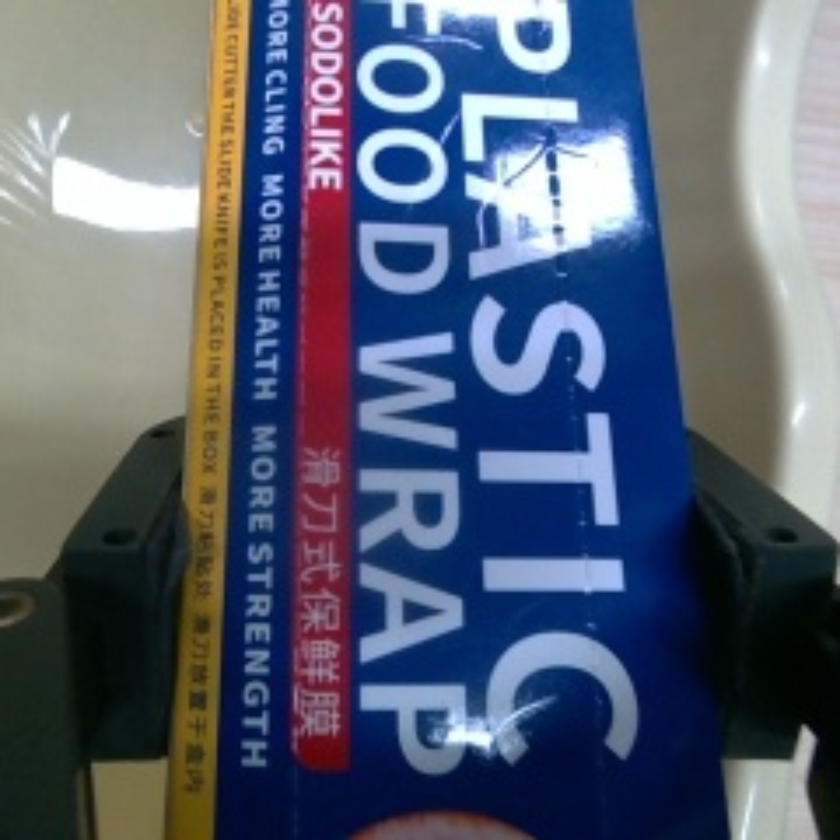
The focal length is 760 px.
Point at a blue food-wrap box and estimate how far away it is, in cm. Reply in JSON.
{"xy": [442, 670], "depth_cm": 7.8}
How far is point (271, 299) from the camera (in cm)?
8.9
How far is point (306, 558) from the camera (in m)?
0.081
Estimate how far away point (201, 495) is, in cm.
8.3
